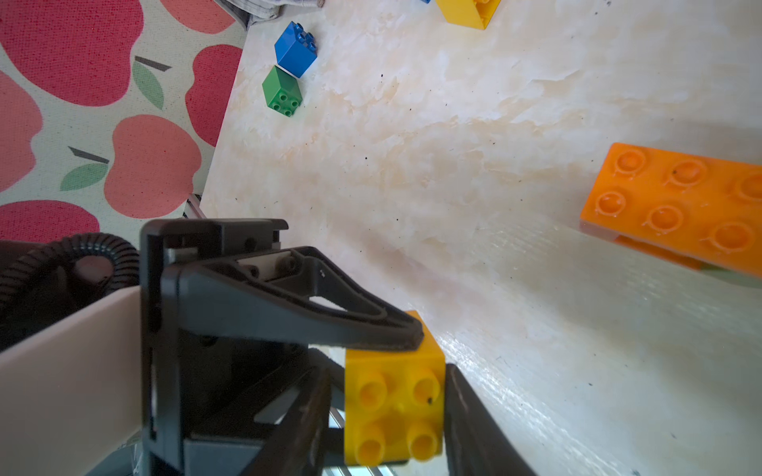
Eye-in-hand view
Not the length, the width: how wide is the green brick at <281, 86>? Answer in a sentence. The width across the green brick at <281, 86> works out to 5.3 centimetres.
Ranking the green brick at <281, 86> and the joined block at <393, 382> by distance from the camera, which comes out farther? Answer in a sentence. Comparing the green brick at <281, 86> with the joined block at <393, 382>, the object at greater depth is the green brick.
